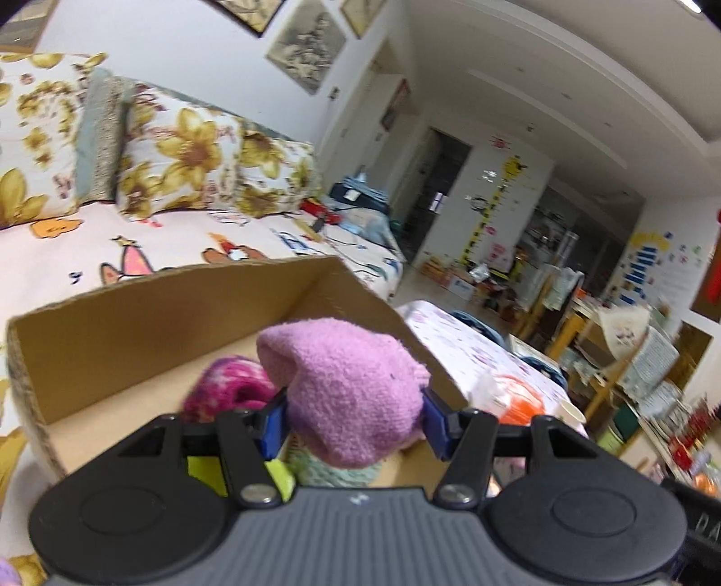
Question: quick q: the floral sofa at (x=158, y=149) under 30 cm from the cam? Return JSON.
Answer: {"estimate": false}

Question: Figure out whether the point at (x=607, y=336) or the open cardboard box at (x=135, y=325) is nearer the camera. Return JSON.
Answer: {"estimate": "open cardboard box at (x=135, y=325)"}

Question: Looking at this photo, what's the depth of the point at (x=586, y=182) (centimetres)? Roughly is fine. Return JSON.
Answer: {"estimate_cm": 307}

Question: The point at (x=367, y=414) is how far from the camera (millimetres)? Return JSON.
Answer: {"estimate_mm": 115}

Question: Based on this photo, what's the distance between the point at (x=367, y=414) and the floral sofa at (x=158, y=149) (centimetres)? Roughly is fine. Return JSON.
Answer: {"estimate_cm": 84}

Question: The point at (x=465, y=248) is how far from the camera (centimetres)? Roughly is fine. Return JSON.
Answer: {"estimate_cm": 373}

